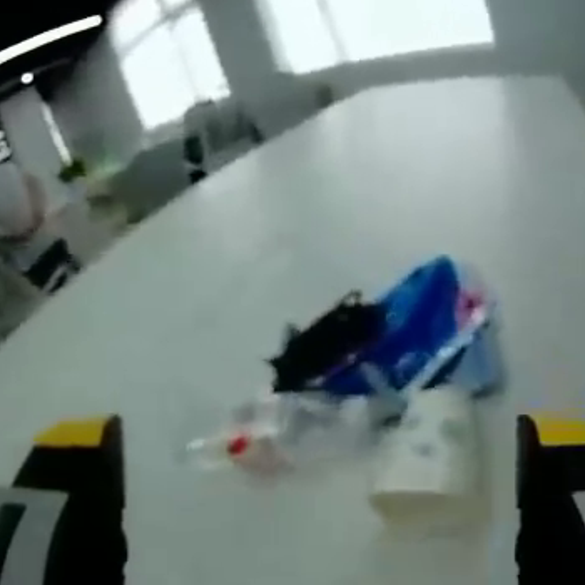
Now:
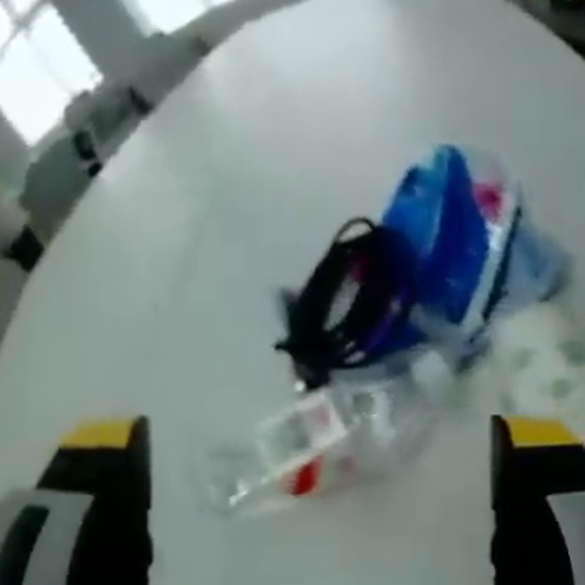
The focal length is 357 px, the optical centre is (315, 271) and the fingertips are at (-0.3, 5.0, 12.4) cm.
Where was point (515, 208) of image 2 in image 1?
[484, 320]
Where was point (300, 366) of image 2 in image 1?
[273, 376]
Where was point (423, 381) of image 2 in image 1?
[346, 417]
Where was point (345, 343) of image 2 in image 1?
[308, 371]
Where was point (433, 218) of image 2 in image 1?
[408, 307]
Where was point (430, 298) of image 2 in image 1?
[381, 362]
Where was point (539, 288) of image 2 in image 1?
[474, 385]
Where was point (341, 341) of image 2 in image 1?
[307, 369]
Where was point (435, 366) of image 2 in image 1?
[358, 409]
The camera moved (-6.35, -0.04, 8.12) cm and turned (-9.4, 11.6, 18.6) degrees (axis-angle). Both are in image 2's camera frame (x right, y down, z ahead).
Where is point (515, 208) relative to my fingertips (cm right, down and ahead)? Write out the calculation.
Match in image 1: (484, 320)
Lens distortion: too large to triangulate
Estimated depth ≈ 24.1 cm
Right of the camera ≈ 15.4 cm
Down from the camera ≈ -4.9 cm
From the fingertips = (right, down, depth) − fingertips = (15.4, -4.9, 24.1) − (-0.3, 5.0, 12.4) = (15.7, -9.9, 11.7) cm
Between the fingers? no
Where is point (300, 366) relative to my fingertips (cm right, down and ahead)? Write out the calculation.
Match in image 1: (273, 376)
Lens distortion: small
With the camera's turn undone = (273, 376) rotated by (9.4, -11.6, -18.6) degrees = (228, 338)
Disparity in x = 228 − 300 = -72 px
Pixels from centre = 228 − 315 = -87 px
Depth = (focal length × move right − pixels from centre × move ahead) ÷ disparity = (357 × (-6.35) − (-87) × 8.12) ÷ (-72) = (-2266.95 − (-706.44)) ÷ (-72) = -1560.51 ÷ (-72) = 21.7 cm
Right of the camera ≈ -1.0 cm
Down from the camera ≈ 5.9 cm
From the fingertips = (right, down, depth) − fingertips = (-1.0, 5.9, 21.7) − (-0.3, 5.0, 12.4) = (-0.7, 0.9, 9.3) cm
Between the fingers? no
